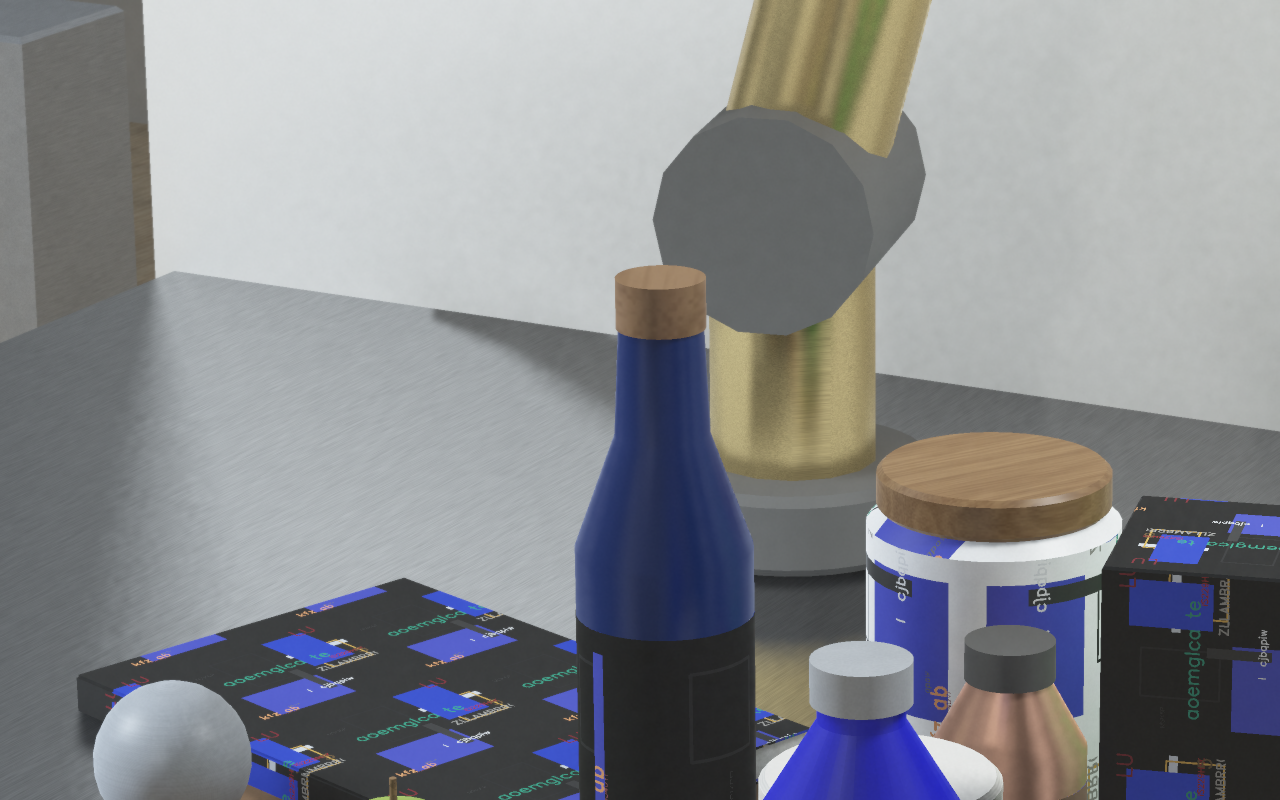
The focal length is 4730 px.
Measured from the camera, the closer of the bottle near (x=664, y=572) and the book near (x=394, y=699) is the bottle.
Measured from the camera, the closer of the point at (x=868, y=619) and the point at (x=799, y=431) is the point at (x=868, y=619).
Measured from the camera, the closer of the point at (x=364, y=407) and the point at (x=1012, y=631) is the point at (x=1012, y=631).
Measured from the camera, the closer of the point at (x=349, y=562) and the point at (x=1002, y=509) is the point at (x=1002, y=509).
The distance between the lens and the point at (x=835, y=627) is 1.91m.
